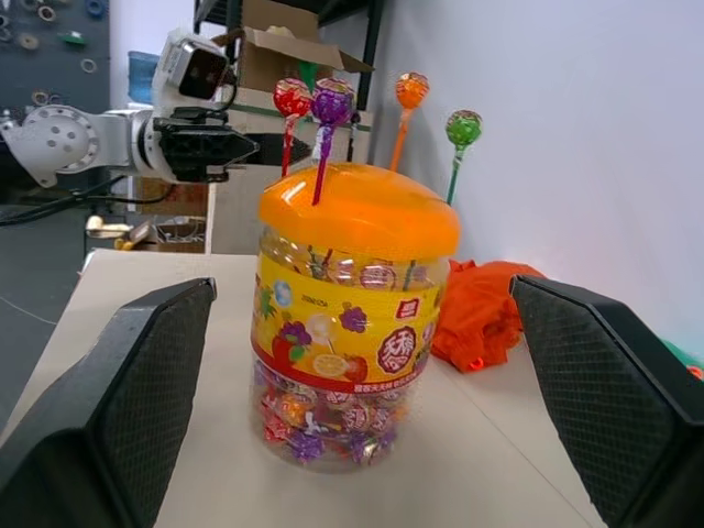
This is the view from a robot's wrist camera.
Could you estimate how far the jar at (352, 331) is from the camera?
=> Approx. 29 centimeters
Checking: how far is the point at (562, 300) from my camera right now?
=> Approx. 8 centimeters
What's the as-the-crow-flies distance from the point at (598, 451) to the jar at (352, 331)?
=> Approx. 23 centimeters
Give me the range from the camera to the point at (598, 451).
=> Approx. 7 centimeters
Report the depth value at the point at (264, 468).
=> Approx. 33 centimeters
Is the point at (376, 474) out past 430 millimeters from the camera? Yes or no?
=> No
